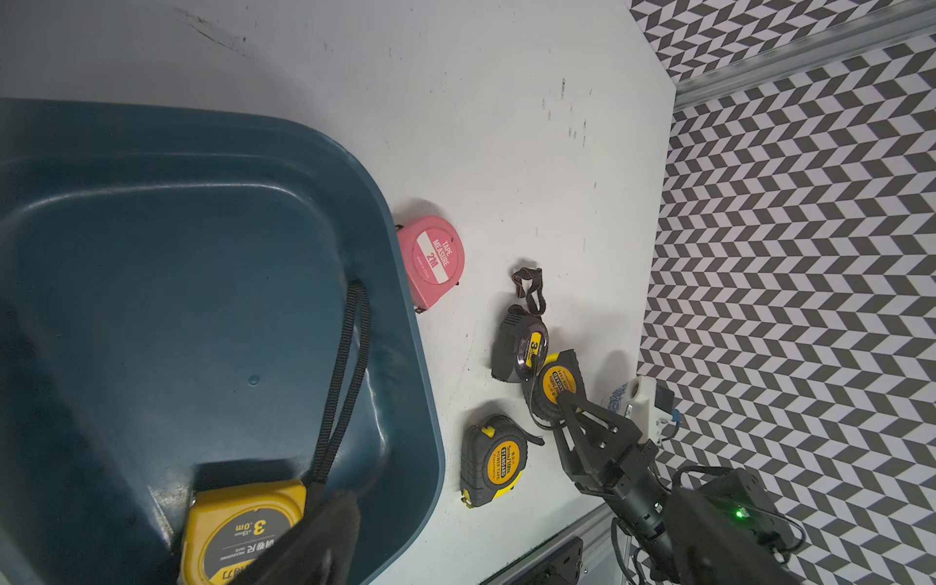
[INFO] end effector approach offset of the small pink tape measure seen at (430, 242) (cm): 20.6
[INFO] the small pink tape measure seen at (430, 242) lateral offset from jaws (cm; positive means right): -4.8
